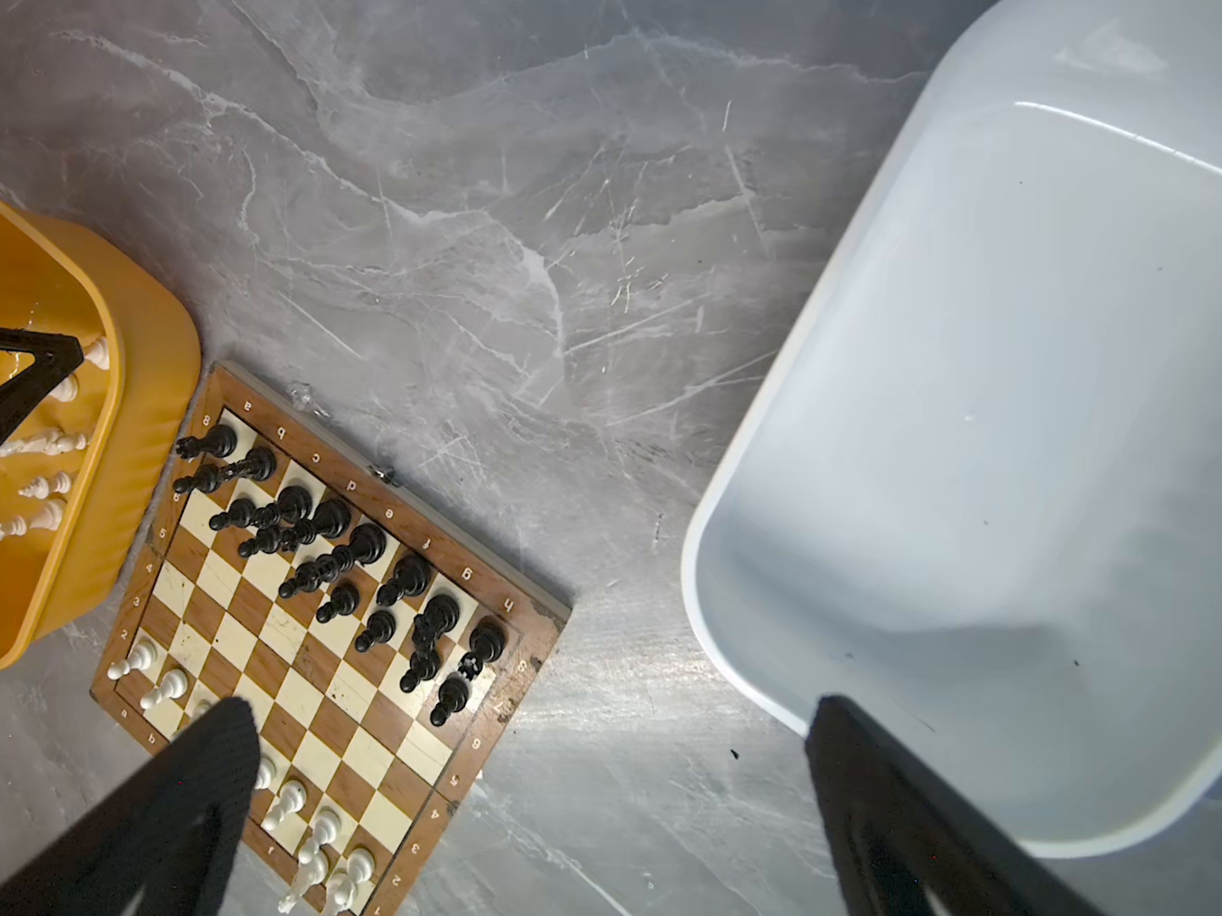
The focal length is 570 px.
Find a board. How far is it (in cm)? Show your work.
Pixel: (349, 736)
Edge pixels: (147, 541), (473, 781)
Span in the image = √((473 − 147)² + (781 − 541)²) = 405 px
Physical span ≈ 23.7 cm
Distance = focal length × physical span ÷ span in the image = 570 × 23.7 ÷ 405 = 33.4 cm
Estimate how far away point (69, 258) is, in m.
0.284
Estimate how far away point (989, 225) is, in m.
0.225
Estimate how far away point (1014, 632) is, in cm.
23.4
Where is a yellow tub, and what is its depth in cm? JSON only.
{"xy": [4, 266], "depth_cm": 35.2}
